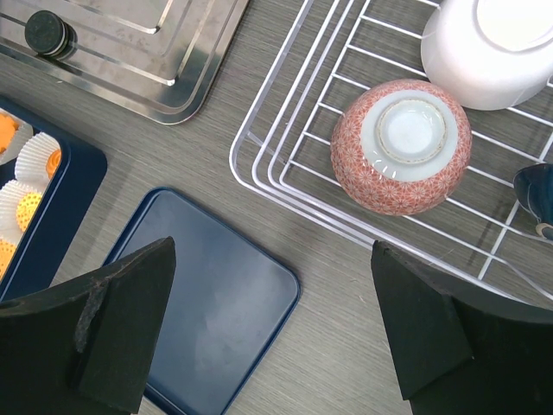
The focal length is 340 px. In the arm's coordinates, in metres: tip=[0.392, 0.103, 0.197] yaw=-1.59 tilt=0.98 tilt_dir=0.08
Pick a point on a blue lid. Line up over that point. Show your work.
Blue lid: at (233, 298)
Spot straight below the gripper: (300, 244)
Offset right in the image ≈ -0.066 m
Offset up in the image ≈ -0.053 m
Image right, in the arm's axes = (cos(yaw), sin(yaw)) = (cos(-1.59), sin(-1.59)) = (-0.019, -1.000)
Image up, in the arm's axes = (-sin(yaw), cos(yaw)) = (1.000, -0.019)
Move = offset right × image right + offset up × image up = -0.066 × (-0.019, -1.000) + (-0.053) × (1.000, -0.019) = (-0.052, 0.067) m
New position = tip + move = (0.392, 0.103) + (-0.052, 0.067) = (0.340, 0.170) m
Distance to move = √((-0.052)² + 0.067²) = 0.085 m
Lined up to begin with (within 0.02 m)? 0.085 ≥ 0.02, so no
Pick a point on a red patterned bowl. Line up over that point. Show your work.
Red patterned bowl: at (400, 146)
Spot straight below the gripper: (300, 244)
Offset right in the image ≈ 0.078 m
Offset up in the image ≈ 0.072 m
Image right, in the arm's axes = (cos(yaw), sin(yaw)) = (cos(-1.59), sin(-1.59)) = (-0.019, -1.000)
Image up, in the arm's axes = (-sin(yaw), cos(yaw)) = (1.000, -0.019)
Move = offset right × image right + offset up × image up = 0.078 × (-0.019, -1.000) + 0.072 × (1.000, -0.019) = (0.071, -0.079) m
New position = tip + move = (0.392, 0.103) + (0.071, -0.079) = (0.463, 0.024) m
Distance to move = √(0.071² + (-0.079)²) = 0.106 m
Lined up to begin with (within 0.02 m)? 0.106 ≥ 0.02, so no
